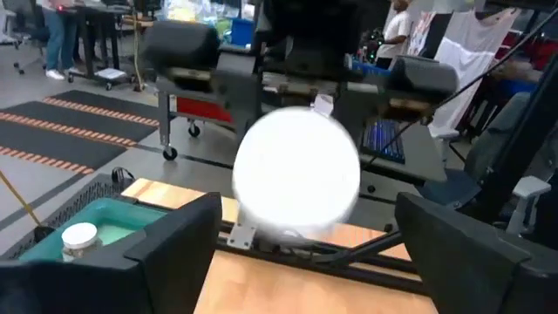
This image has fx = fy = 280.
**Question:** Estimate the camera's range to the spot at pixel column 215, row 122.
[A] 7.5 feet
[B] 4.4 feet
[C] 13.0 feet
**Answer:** A

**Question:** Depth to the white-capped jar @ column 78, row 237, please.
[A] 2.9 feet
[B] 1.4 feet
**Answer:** B

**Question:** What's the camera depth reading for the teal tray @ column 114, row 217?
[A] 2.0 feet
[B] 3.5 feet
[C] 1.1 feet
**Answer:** A

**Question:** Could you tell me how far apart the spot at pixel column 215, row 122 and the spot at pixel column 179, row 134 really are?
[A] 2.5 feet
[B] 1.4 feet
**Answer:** A

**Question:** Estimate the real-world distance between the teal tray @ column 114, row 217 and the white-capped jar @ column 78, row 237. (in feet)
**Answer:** 0.6 feet.

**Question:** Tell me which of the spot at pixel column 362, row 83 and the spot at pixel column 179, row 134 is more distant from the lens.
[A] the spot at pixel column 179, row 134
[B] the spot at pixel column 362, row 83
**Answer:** A

